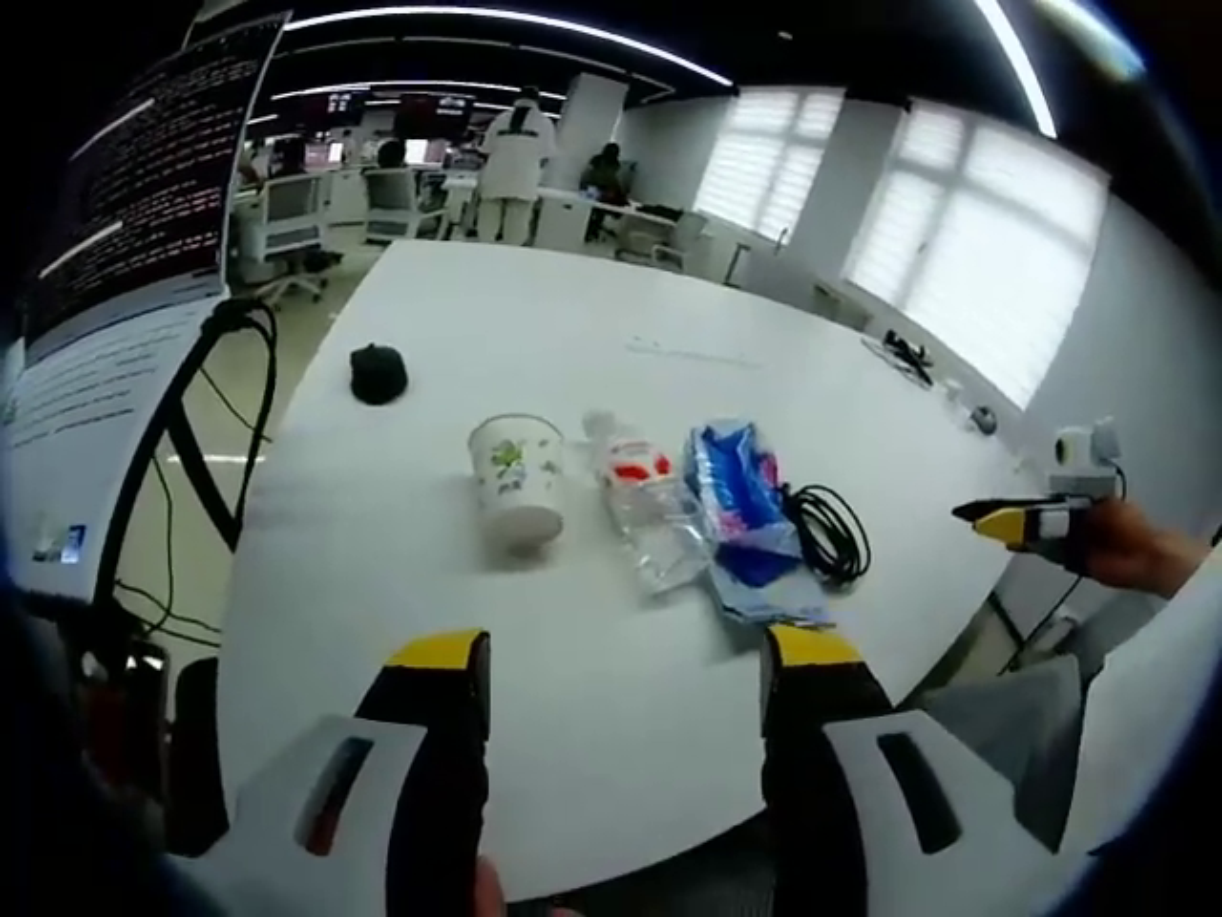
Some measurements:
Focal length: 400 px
If this photo were rotated 360 degrees, which side would the black mouse be on, right or left? Return JSON.
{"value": "left"}
The black mouse would fall on which page of a book spread, left or right, if the image is printed mirrored? Return JSON.
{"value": "right"}
